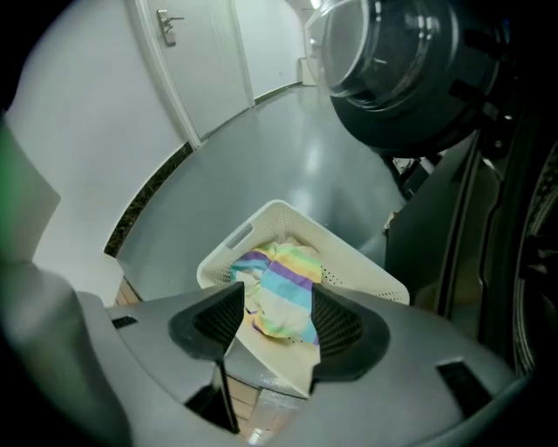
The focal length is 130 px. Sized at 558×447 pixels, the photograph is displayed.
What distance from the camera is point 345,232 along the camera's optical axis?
0.402 meters

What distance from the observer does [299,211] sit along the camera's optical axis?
0.291 m

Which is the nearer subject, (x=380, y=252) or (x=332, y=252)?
(x=332, y=252)

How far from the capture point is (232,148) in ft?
2.549

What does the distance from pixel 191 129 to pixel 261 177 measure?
79.5 centimetres

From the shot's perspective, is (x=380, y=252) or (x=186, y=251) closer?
(x=380, y=252)

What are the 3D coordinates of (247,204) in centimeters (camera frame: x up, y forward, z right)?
(6.5, 51.4, -12.8)

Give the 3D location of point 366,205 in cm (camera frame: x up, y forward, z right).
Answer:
(5.9, 44.4, 33.1)

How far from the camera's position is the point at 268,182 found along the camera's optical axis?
56.2 centimetres

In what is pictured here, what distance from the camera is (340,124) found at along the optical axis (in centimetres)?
84.7

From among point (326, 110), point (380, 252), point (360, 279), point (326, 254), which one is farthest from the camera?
point (326, 110)

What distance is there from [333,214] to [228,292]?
17.20 inches

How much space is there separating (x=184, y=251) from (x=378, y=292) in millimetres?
616

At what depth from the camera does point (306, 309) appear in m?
0.239

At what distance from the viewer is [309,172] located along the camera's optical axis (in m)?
0.567

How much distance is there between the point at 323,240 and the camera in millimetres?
278

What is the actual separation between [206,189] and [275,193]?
0.357 metres
